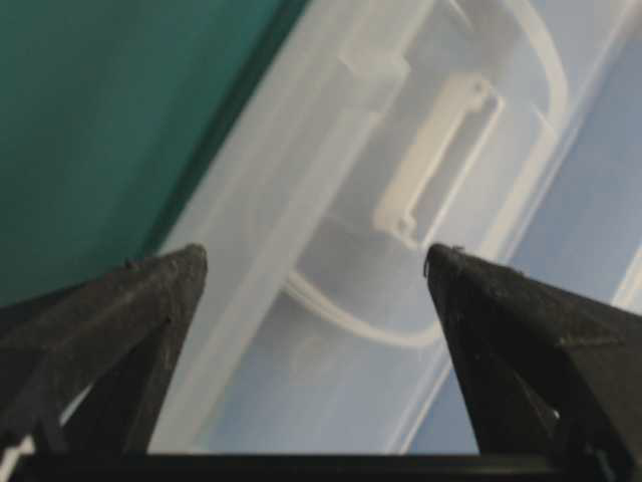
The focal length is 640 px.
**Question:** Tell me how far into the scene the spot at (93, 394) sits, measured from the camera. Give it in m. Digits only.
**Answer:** 0.131

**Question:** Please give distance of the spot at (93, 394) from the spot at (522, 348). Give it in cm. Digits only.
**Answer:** 8.5

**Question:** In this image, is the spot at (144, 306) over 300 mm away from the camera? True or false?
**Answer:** false

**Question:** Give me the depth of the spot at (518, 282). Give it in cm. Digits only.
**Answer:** 12.6

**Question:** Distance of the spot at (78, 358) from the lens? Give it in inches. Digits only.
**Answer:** 3.9

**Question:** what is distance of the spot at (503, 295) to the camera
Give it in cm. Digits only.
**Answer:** 11.8

